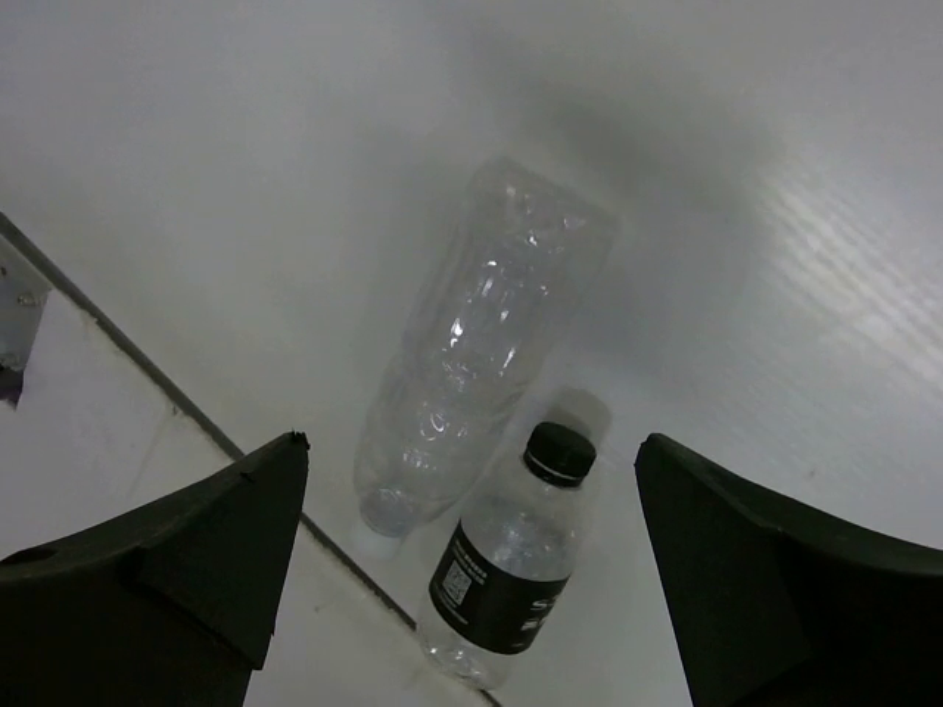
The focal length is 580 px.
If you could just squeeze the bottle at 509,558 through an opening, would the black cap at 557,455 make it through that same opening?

yes

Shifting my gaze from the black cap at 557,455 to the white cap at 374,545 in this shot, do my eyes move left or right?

left

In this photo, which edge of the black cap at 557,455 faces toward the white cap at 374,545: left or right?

left

